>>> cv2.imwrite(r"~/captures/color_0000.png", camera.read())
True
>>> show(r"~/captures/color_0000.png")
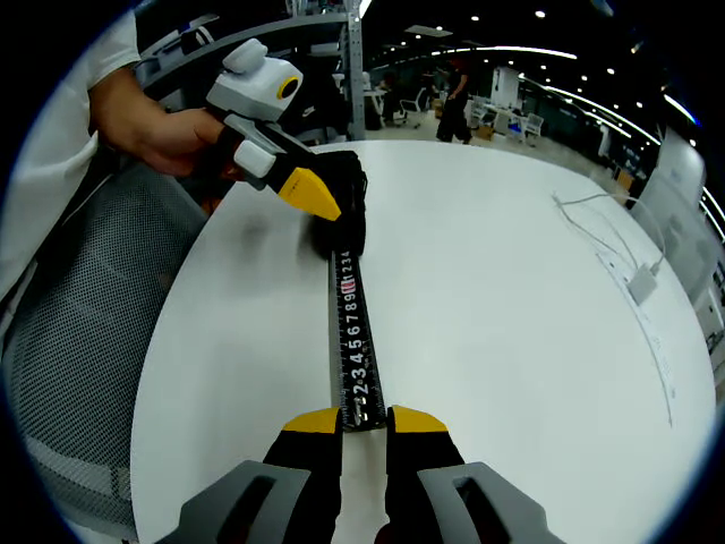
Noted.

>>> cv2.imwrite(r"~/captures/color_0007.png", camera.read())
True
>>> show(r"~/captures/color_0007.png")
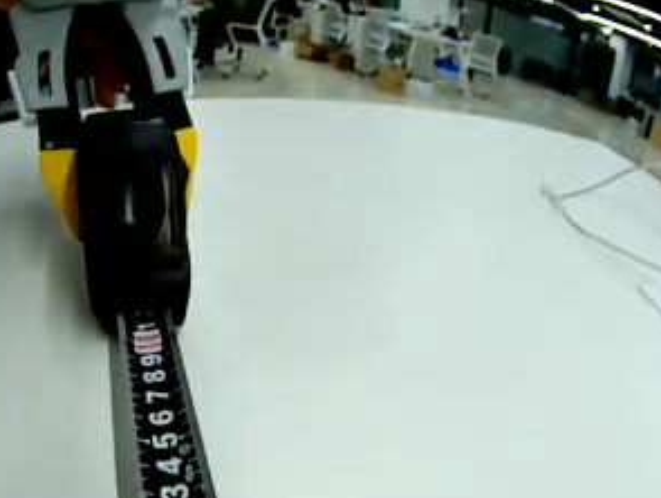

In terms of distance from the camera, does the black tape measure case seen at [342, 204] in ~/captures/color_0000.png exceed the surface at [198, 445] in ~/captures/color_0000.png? yes
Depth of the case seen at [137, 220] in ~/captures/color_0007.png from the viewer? That's 18cm.
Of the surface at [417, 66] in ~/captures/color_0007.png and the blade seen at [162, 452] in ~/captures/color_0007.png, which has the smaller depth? I'd say the blade seen at [162, 452] in ~/captures/color_0007.png.
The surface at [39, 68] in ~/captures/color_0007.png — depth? Its depth is about 20cm.
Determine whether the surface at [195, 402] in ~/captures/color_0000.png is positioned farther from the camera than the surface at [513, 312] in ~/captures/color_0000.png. no
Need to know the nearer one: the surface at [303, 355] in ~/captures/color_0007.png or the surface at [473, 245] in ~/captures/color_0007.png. The closer one is the surface at [303, 355] in ~/captures/color_0007.png.
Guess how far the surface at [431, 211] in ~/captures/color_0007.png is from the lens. Around 36cm.
